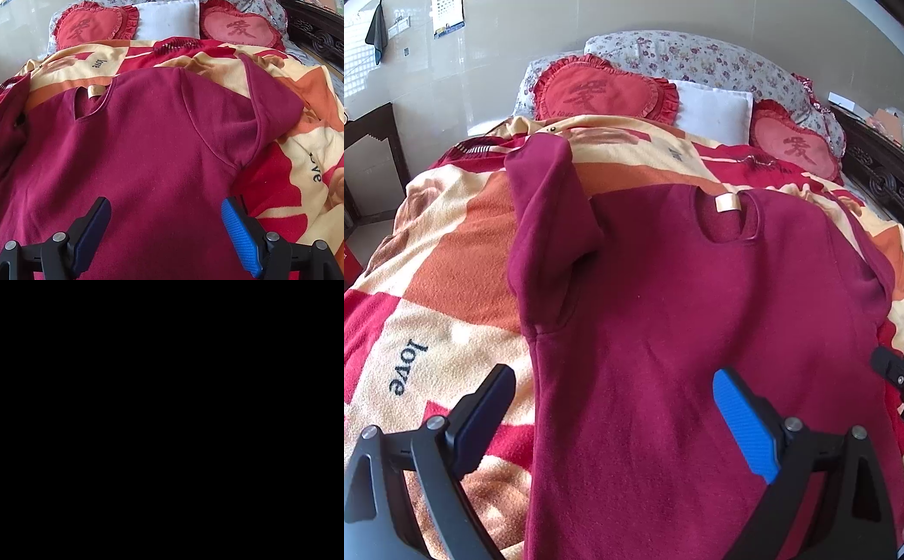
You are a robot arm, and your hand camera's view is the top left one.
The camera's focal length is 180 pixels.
Comparing point column 17, row 222 with point column 225, row 7, the object at greater depth is point column 225, row 7.
In the real scene, point column 56, row 160 and the white pillow at column 169, row 20 are separated by 27.5 inches, point to point.
Taking depth into account, point column 269, row 41 and point column 202, row 29 are 12.2 inches apart.
The range from the camera to the white pillow at column 169, row 20 is 25.7 inches.
As far as I can tell, point column 283, row 127 is 8.9 inches from the camera.
The camera's distance to point column 269, row 41 comes out to 25.8 inches.
Seen from the camera, point column 56, row 160 lies at a depth of 8.5 inches.
Measured from the camera, point column 118, row 85 is 10.5 inches away.
